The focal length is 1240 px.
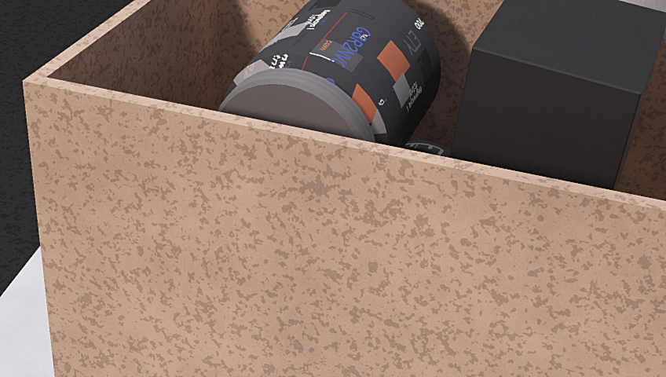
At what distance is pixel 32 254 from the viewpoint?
2.45m

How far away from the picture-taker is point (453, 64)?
68.6 cm

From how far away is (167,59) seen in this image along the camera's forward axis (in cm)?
66.7

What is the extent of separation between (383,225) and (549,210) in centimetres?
7.1

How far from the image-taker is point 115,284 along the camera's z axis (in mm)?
588

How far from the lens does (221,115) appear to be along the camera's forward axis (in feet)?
1.73

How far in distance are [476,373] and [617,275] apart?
0.08 m

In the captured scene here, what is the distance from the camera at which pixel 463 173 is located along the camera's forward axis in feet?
1.61

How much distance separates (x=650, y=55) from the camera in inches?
21.92

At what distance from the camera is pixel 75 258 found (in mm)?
589

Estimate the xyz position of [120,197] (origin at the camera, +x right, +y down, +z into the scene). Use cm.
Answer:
(-9.6, 0.4, 56.1)

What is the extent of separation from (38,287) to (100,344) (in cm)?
19.6

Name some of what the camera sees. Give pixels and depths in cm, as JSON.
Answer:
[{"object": "box", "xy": [558, 88], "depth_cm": 53.5}]

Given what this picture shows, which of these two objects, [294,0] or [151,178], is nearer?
[151,178]

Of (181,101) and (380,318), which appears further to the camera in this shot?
(181,101)

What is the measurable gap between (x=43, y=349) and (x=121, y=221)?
0.20 m

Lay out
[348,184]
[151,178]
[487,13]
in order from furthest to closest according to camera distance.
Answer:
[487,13], [151,178], [348,184]

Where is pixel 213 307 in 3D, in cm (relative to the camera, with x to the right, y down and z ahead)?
(-5.5, 5.5, 57.3)
